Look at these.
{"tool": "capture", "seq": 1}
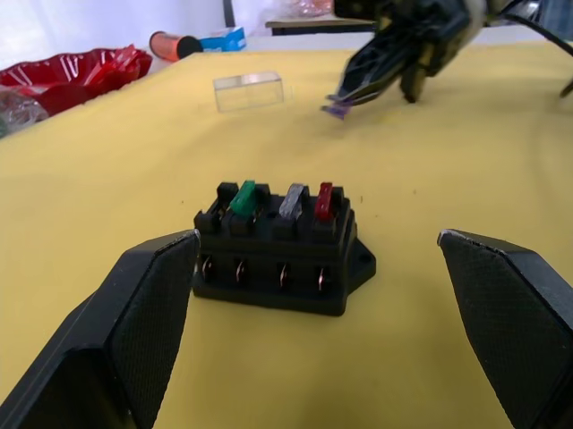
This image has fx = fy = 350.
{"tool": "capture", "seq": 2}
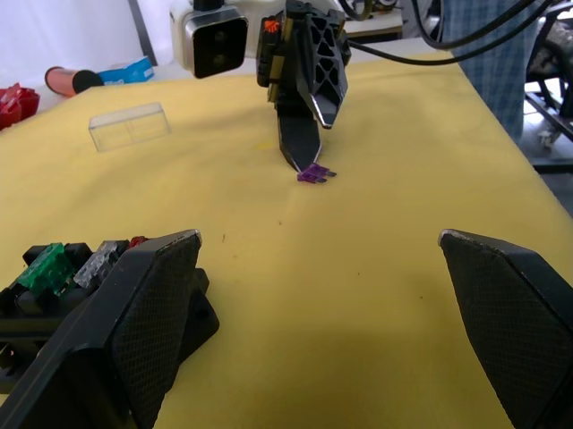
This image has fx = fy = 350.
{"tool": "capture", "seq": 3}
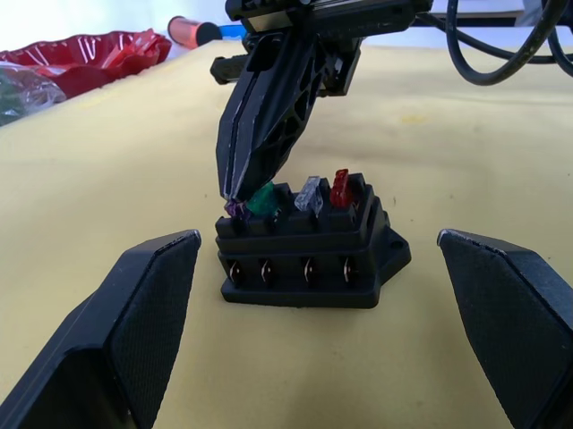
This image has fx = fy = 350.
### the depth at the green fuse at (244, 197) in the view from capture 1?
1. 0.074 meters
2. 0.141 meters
2. 0.141 meters

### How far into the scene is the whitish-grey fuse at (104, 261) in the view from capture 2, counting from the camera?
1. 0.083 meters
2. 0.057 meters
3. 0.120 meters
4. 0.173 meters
3. 0.120 meters

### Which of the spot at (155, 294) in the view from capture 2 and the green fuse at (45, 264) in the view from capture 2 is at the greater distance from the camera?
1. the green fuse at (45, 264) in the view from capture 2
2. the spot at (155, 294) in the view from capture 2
1. the green fuse at (45, 264) in the view from capture 2

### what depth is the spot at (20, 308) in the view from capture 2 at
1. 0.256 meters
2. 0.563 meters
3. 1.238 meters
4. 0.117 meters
4. 0.117 meters

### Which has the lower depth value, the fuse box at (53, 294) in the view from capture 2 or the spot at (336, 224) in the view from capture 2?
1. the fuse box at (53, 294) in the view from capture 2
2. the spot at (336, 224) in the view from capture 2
1. the fuse box at (53, 294) in the view from capture 2

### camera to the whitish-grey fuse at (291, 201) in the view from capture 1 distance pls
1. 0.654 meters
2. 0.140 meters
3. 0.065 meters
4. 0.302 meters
2. 0.140 meters

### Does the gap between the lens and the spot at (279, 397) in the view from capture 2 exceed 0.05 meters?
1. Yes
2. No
1. Yes

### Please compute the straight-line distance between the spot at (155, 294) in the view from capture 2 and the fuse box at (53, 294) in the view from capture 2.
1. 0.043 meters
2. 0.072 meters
2. 0.072 meters

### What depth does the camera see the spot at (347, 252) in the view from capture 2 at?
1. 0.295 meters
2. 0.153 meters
2. 0.153 meters

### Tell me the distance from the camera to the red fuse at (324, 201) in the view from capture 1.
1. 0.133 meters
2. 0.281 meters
1. 0.133 meters

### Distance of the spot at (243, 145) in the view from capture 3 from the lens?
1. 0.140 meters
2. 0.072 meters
1. 0.140 meters

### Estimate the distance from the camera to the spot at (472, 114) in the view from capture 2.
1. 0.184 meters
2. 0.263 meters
2. 0.263 meters

